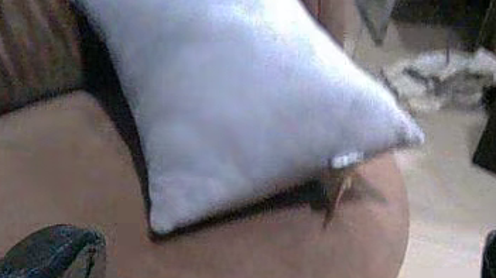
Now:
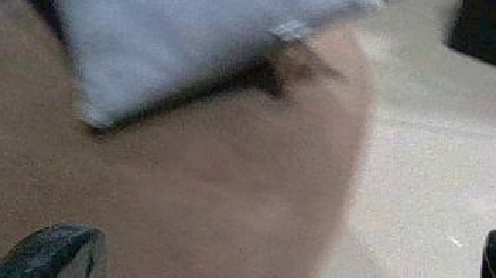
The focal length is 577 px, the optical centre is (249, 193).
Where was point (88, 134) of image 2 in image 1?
[152, 239]
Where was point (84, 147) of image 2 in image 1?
[147, 251]
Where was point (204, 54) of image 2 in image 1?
[264, 174]
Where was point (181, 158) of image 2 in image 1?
[234, 268]
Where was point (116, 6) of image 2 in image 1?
[191, 126]
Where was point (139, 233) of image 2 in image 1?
out of view
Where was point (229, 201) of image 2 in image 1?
out of view
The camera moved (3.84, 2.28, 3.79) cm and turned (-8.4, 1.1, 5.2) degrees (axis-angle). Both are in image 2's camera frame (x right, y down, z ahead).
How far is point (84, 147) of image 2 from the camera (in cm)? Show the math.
Same point in image 1: (147, 251)
Lens distortion: small
Corrected for the turn = (147, 251) rotated by (8.4, -1.1, -5.2) degrees = (138, 176)
Disparity in x = 138 − 84 = 54 px
Pixels from centre = 138 − 249 = -111 px
Depth = (focal length × move right − pixels from centre × move ahead) / disparity = (577 × 3.84 − (-111) × 3.79) / 54 = (2215.68 − (-420.69)) / 54 = 2636.37 / 54 = 48.8 cm
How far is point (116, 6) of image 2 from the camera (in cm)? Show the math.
Same point in image 1: (191, 126)
Lens distortion: small
Corrected for the turn = (191, 126) rotated by (8.4, -1.1, -5.2) degrees = (168, 44)
Disparity in x = 168 − 116 = 52 px
Pixels from centre = 168 − 249 = -81 px
Depth = (focal length × move right − pixels from centre × move ahead) / disparity = (577 × 3.84 − (-81) × 3.79) / 52 = (2215.68 − (-306.99)) / 52 = 2522.67 / 52 = 48.5 cm
